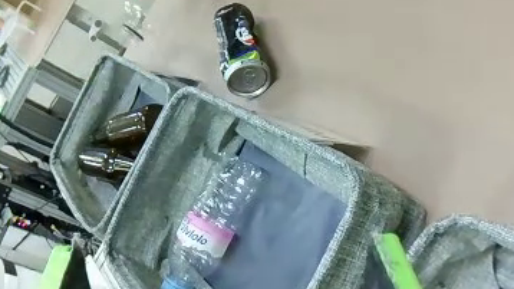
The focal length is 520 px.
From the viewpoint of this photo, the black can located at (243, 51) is 63.4 cm away.
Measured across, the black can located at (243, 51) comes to 5.2 cm.
